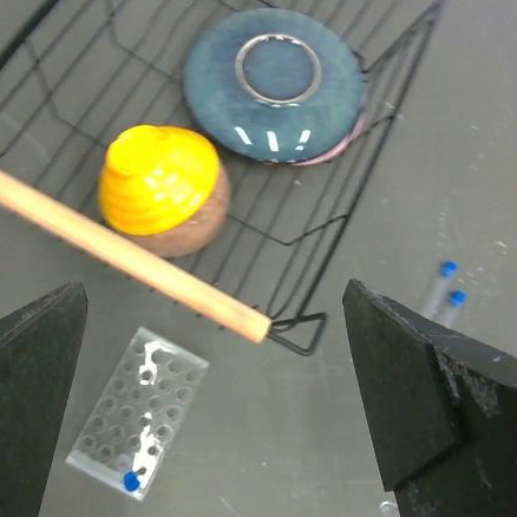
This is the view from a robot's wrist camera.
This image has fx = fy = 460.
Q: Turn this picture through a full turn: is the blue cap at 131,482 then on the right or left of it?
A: Left
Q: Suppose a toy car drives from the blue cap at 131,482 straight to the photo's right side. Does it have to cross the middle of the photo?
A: Yes
